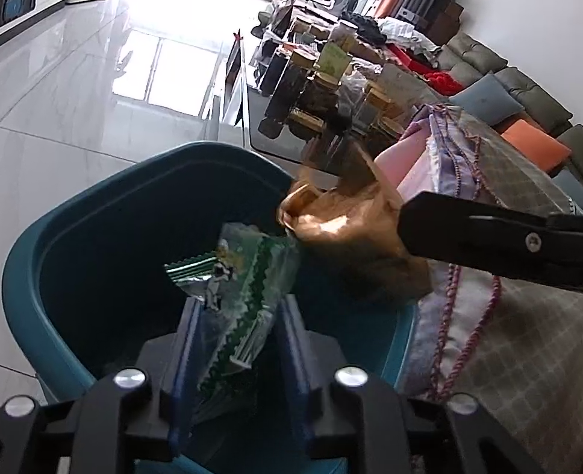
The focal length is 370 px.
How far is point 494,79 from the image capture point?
2.045m

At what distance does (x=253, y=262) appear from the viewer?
0.398ft

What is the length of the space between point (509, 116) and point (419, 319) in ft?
7.522

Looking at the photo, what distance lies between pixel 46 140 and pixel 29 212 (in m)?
0.349

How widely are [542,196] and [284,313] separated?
297 millimetres

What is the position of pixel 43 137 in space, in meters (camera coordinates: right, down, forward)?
(-0.847, -0.336, 1.036)

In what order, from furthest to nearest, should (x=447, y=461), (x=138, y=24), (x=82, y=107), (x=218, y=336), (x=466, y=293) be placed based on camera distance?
(x=138, y=24), (x=82, y=107), (x=466, y=293), (x=218, y=336), (x=447, y=461)

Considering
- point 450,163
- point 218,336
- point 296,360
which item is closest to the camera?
point 296,360

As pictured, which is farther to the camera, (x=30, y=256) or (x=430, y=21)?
(x=430, y=21)

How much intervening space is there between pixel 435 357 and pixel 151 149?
1.310 meters

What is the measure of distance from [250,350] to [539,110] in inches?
96.62

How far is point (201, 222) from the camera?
26.7 cm

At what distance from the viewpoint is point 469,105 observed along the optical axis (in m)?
2.059

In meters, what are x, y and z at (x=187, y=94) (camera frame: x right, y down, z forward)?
(-0.493, -0.686, 1.644)

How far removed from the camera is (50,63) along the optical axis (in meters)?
1.341

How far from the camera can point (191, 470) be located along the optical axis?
0.106 metres

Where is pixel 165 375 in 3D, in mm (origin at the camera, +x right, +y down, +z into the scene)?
(-27, 32, 76)

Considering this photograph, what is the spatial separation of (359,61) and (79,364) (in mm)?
1438

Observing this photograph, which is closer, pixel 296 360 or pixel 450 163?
pixel 296 360

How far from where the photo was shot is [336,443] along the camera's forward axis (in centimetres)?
6.6

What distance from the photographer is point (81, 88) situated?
131.4 centimetres

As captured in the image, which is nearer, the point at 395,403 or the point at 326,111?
the point at 395,403

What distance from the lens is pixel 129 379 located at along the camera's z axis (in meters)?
0.070
